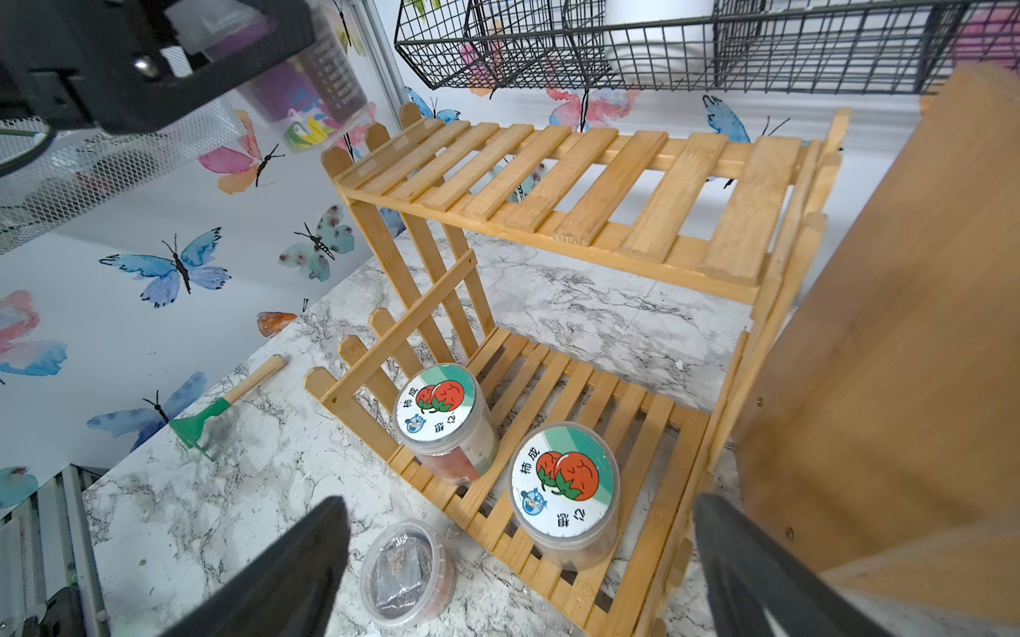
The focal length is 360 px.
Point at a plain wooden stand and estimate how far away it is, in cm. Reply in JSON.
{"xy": [728, 266], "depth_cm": 13.3}
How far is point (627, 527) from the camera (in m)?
0.329
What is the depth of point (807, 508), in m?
0.229
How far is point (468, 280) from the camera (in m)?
0.426
